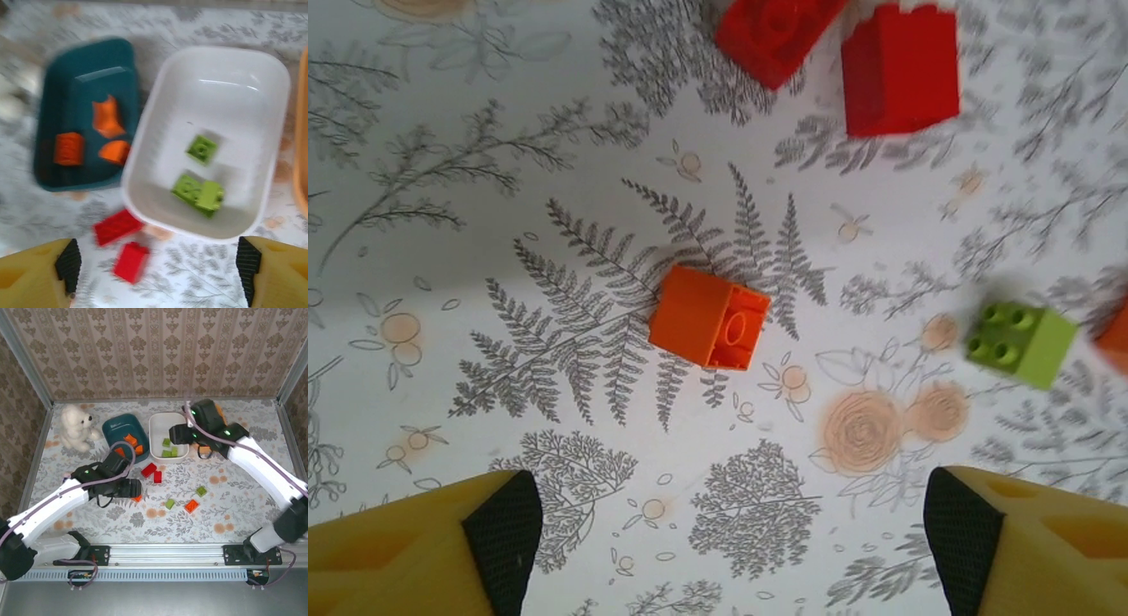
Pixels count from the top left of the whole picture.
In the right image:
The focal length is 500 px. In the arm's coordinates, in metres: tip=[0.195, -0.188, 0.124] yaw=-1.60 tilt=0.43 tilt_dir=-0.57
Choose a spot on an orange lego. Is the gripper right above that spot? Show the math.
Orange lego: at (709, 318)
Where the gripper would land: (665, 369)
Offset right in the picture ≈ 0.013 m
Offset up in the picture ≈ 0.023 m
Picture right, in the arm's axes = (cos(yaw), sin(yaw)) = (cos(-1.60), sin(-1.60)) = (-0.029, -1.000)
Picture up, in the arm's axes = (-sin(yaw), cos(yaw)) = (1.000, -0.029)
Move = offset right × picture right + offset up × picture up = 0.013 × (-0.029, -1.000) + 0.023 × (1.000, -0.029) = (0.023, -0.014) m
Target = tip + move = (0.195, -0.188) + (0.023, -0.014) = (0.218, -0.202) m
Distance to move = √(0.023² + (-0.014)²) = 0.027 m
Lined up (within 0.02 m)? 0.027 ≥ 0.02, so no
